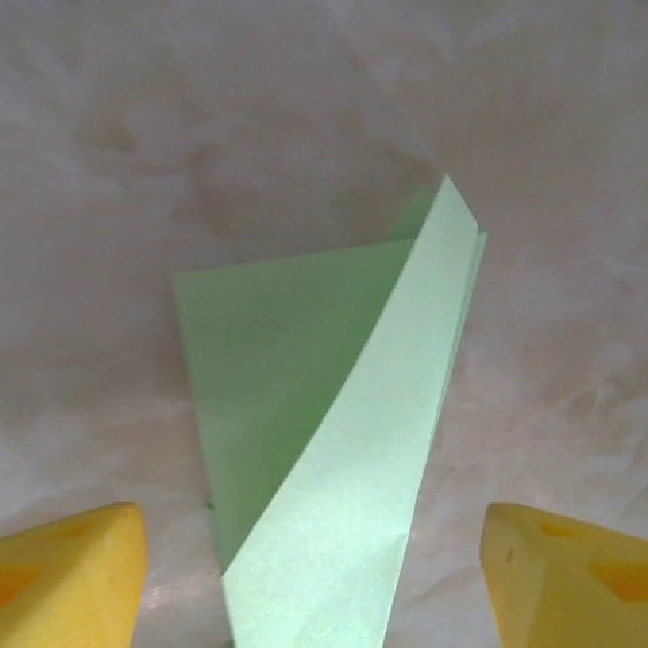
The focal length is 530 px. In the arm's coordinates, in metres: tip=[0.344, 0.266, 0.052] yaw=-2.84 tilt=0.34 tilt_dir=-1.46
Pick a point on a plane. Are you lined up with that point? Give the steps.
Plane: at (285, 365)
Spot straight below the gripper: (304, 456)
Error right in the image ≈ -0.004 m
Error up in the image ≈ 0.022 m
Image right, in the arm's axes = (cos(yaw), sin(yaw)) = (cos(-2.84), sin(-2.84)) = (-0.955, -0.297)
Image up, in the arm's axes = (-sin(yaw), cos(yaw)) = (0.297, -0.955)
Move = error right × image right + error up × image up = -0.004 × (-0.955, -0.297) + 0.022 × (0.297, -0.955) = (0.010, -0.020) m
Goal = tip + move = (0.344, 0.266) + (0.010, -0.020) = (0.354, 0.246) m
Distance to move = √(0.010² + (-0.020)²) = 0.022 m
Lined up (within 0.02 m)? 0.022 ≥ 0.02, so no
